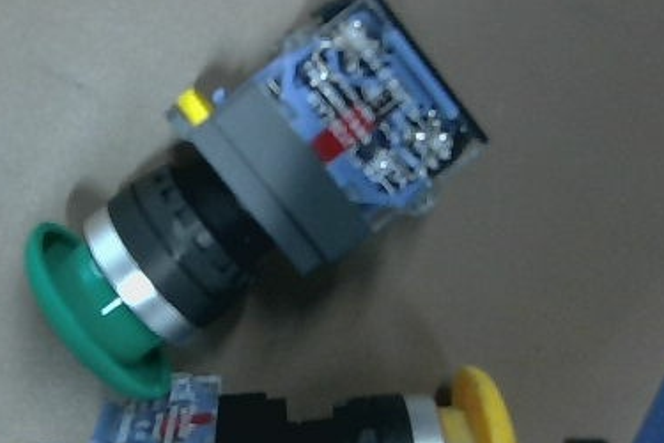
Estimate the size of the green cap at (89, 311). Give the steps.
True span ≈ 3.7 cm
Endpoints: (30, 237), (156, 395)
Span in the image = √((156 − 30)² + (395 − 237)²) = 202 px
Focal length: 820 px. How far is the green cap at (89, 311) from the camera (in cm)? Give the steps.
Depth = focal length × true span / span in the image = 820 × 3.7 / 202 = 15.0 cm
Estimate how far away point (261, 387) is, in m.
0.178
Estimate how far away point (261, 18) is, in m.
0.165
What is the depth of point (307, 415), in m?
0.180
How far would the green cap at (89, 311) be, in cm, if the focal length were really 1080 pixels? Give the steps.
Depth = focal length × true span / span in the image = 1080 × 3.7 / 202 = 19.8 cm
